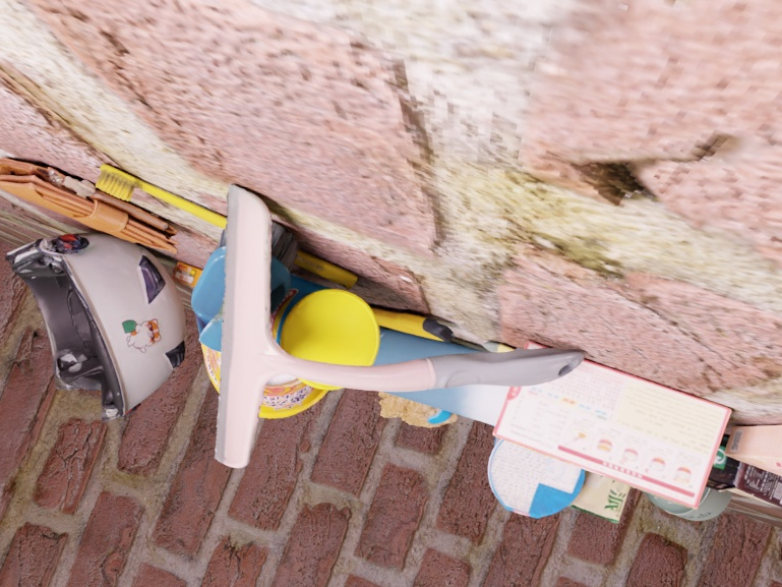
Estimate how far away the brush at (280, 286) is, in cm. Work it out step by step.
Opposite edges: (280, 224), (209, 348)
Physical span across the line of sight ≈ 9.7 cm
Span in pixels = √((280 - 209)² + (348 - 224)²) = 143 px
Focal length ≈ 930 px
Depth = focal length × physical span / span in pixels = 930 × 9.7 / 143 = 63.1 cm
